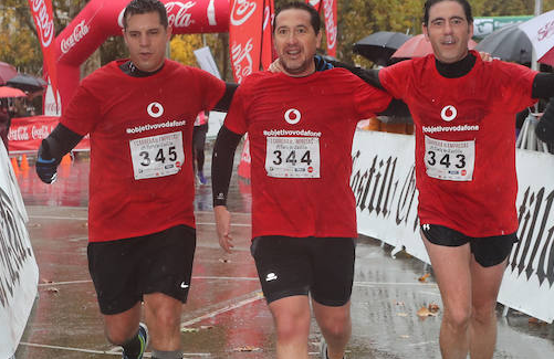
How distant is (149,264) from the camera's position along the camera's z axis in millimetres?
5722

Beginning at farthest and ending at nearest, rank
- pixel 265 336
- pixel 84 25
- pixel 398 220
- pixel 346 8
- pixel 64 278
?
pixel 346 8 → pixel 84 25 → pixel 398 220 → pixel 64 278 → pixel 265 336

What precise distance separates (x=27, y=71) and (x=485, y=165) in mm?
72153

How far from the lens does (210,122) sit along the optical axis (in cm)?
3427

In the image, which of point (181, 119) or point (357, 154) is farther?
point (357, 154)

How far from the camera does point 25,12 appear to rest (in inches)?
1817

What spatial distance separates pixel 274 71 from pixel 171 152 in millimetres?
646

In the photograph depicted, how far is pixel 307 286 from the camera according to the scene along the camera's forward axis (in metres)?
5.71

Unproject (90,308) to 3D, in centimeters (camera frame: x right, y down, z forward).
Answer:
(-153, 106, 981)

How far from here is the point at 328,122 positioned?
18.7 feet

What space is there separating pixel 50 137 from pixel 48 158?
10cm

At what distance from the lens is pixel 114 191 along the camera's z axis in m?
5.64

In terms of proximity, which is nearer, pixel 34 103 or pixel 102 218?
pixel 102 218

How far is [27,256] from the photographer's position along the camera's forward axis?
10221mm

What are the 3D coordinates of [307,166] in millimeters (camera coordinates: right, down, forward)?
(146, -62, 5634)

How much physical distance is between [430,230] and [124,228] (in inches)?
58.9

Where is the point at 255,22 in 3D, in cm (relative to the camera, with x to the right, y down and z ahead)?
(-32, -243, 1859)

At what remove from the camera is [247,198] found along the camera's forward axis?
19.9 meters

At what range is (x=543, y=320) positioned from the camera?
9.11 m

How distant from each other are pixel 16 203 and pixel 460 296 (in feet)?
18.6

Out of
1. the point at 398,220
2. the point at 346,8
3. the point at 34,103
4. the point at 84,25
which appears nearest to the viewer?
the point at 398,220

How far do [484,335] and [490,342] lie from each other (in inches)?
2.0

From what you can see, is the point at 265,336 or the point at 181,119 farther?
the point at 265,336
